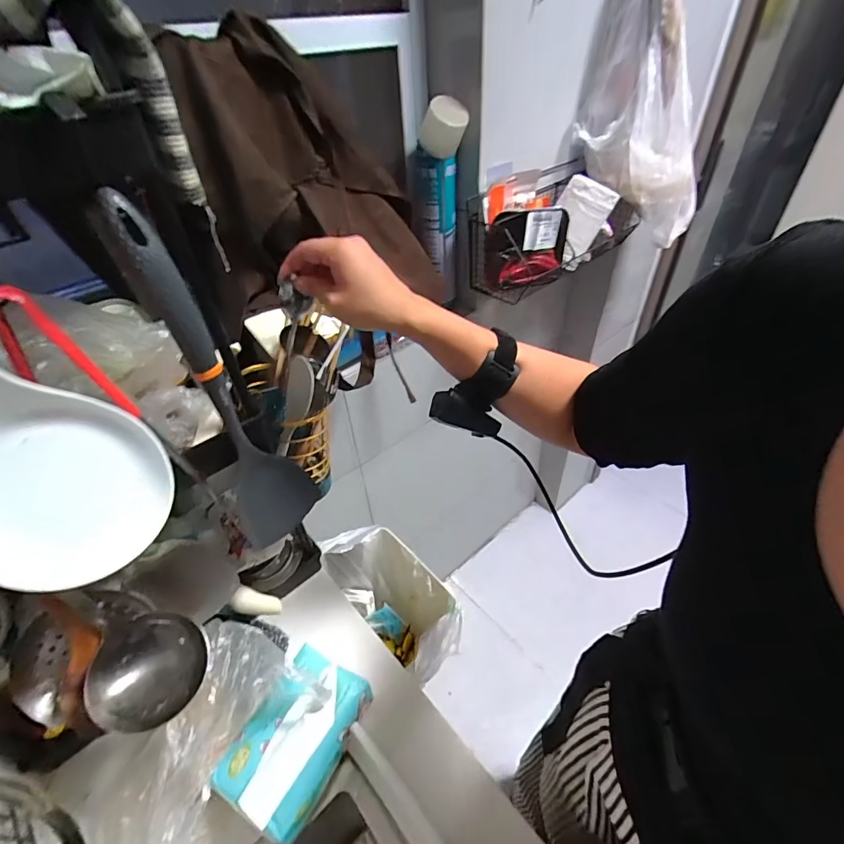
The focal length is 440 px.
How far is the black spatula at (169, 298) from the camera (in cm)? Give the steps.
Edges: (108, 187), (285, 537)
Physical size: about 35.4 cm
Size in the image = sqrt((285 - 108)^2 + (537 - 187)^2) = 392 px
Depth = focal length * physical size / size in the image = 440 * 35.4 / 392 = 39.7 cm
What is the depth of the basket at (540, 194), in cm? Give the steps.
Edges: (471, 290), (629, 202)
Physical size: about 33.2 cm
Size in the image = sqrt((629 - 471)^2 + (290 - 202)^2) = 181 px
Depth = focal length * physical size / size in the image = 440 * 33.2 / 181 = 80.7 cm
